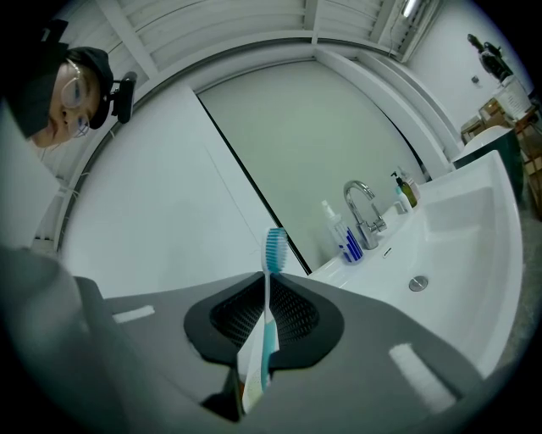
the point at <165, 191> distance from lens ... 52.0 cm
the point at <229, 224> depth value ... 49.3 cm
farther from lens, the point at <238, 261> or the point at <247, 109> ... the point at <247, 109>
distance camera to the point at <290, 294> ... 7.8 cm
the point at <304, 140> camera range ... 75.3 cm
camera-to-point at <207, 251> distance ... 47.3 cm
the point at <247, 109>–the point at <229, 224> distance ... 87.9 cm
